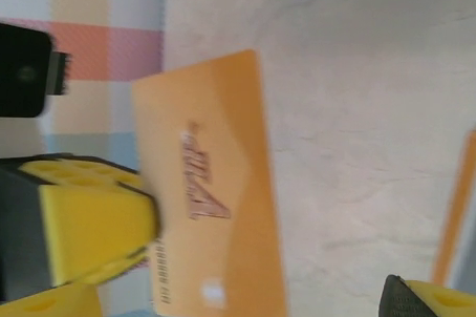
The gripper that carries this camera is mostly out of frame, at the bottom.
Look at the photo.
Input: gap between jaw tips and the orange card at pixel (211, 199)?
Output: Distance is 44 mm.
